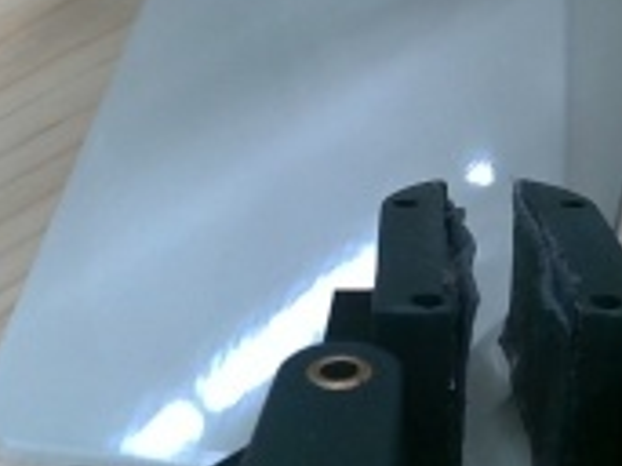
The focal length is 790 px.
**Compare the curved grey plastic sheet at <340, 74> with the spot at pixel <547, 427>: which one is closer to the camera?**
the spot at pixel <547, 427>

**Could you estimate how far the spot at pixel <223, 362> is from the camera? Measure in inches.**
It's 4.1 inches away.

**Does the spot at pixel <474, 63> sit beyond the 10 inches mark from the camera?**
no

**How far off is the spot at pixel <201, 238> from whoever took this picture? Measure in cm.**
The depth is 12.0 centimeters.

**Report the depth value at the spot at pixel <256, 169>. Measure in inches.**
Somewhere near 5.1 inches.

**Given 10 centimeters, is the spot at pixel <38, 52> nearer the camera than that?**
no

